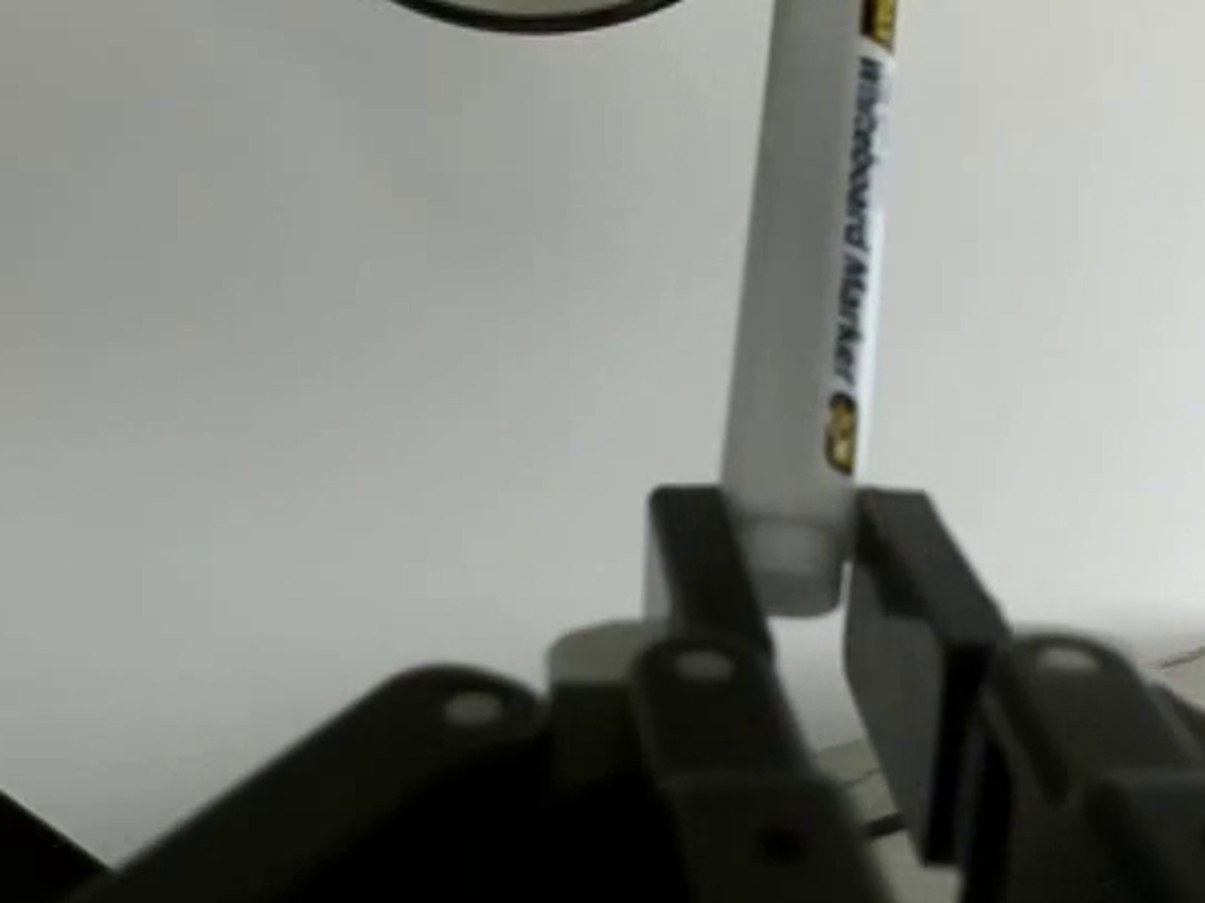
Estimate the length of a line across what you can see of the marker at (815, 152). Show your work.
Real span ≈ 1.3 cm
Opposite edges: (759, 146), (881, 159)
Span in pixels = √((881 − 759)² + (159 − 146)²) = 123 px
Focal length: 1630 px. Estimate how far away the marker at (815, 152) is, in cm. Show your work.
Depth = focal length × real span ÷ span in pixels = 1630 × 1.3 ÷ 123 = 17.2 cm
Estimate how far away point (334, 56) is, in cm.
34.2
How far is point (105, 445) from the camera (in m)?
0.385
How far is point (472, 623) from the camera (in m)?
0.423
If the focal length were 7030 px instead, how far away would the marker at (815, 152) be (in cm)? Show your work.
Depth = focal length × real span ÷ span in pixels = 7030 × 1.3 ÷ 123 = 74.3 cm
